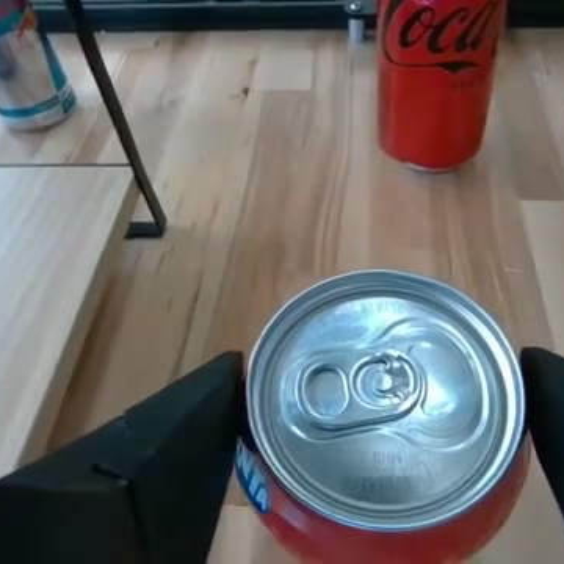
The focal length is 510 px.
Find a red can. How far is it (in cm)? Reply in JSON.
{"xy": [437, 33], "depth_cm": 24.0}
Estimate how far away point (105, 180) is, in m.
0.251
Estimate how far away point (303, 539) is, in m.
0.089
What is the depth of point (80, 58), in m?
0.409
